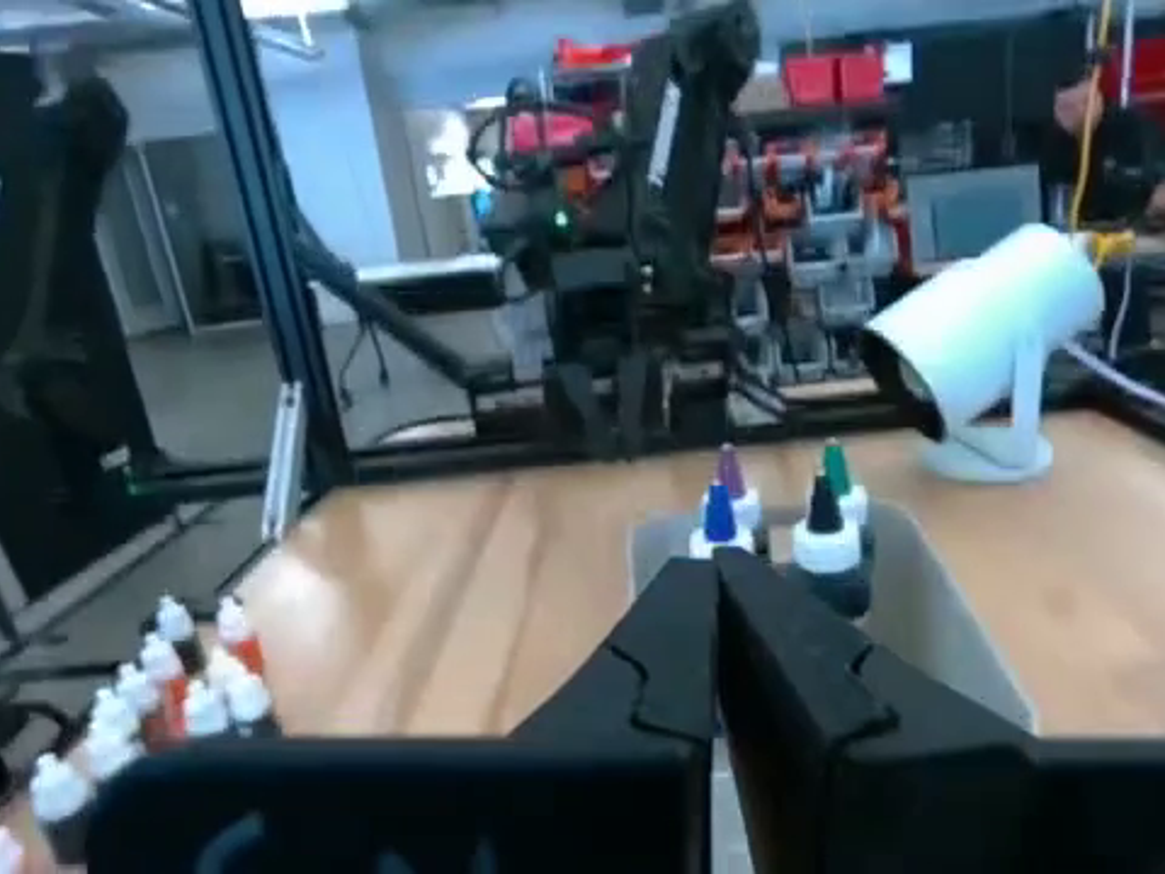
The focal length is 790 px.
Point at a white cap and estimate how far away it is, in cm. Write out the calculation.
Pixel: (61, 790)
Opposite edges: (34, 771), (76, 812)
Size in the image = √((76 − 34)² + (812 − 771)²) = 59 px
True size ≈ 2.4 cm
Distance from the camera = focal length × true size ÷ size in the image = 790 × 2.4 ÷ 59 = 32.1 cm
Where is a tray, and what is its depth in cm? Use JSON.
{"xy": [925, 627], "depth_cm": 35.2}
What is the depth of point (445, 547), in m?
0.602
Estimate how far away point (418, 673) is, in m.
0.446
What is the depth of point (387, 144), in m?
4.469
